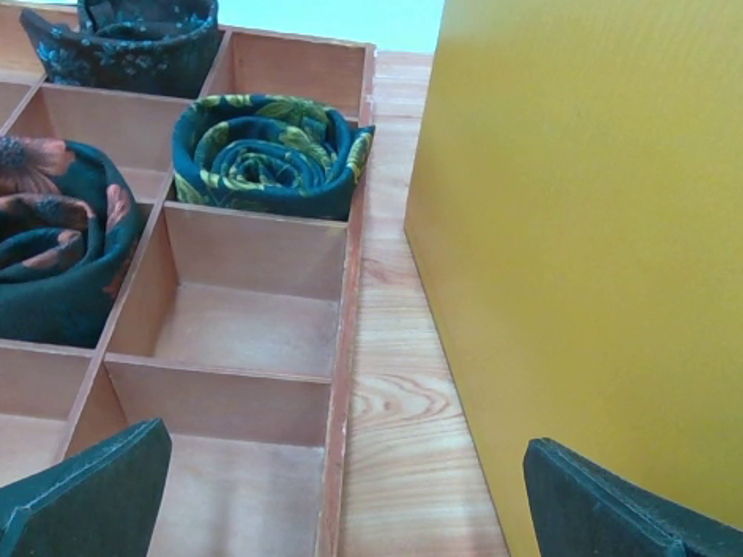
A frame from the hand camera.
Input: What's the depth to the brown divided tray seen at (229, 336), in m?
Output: 0.28 m
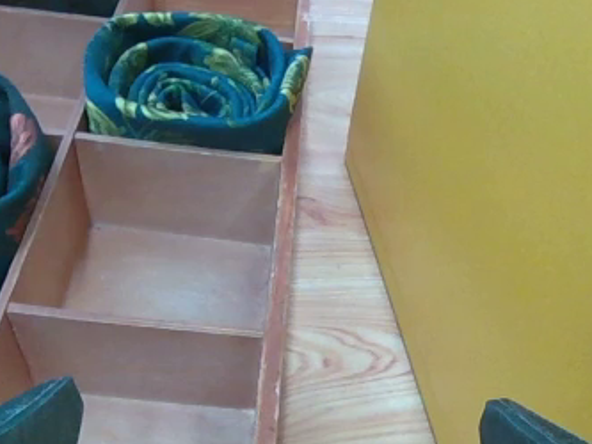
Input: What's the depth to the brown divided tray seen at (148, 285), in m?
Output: 0.28 m
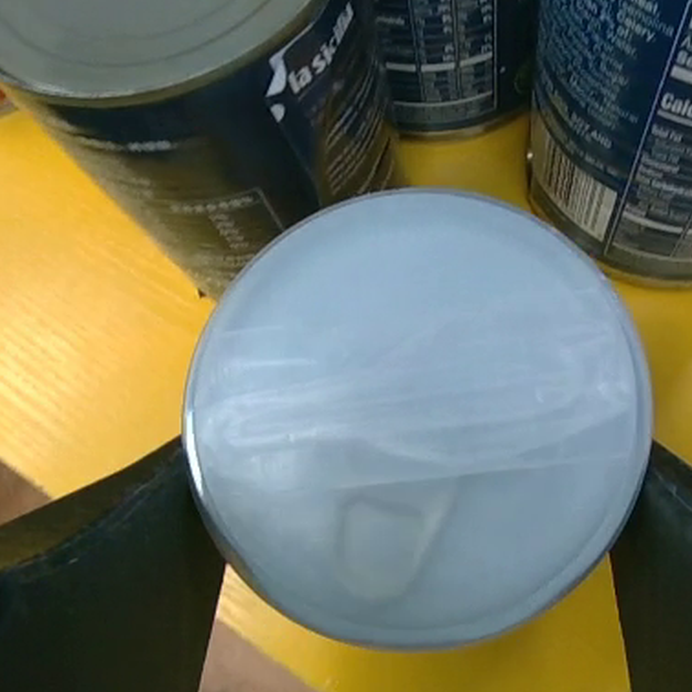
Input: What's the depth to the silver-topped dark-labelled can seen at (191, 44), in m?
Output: 0.12 m
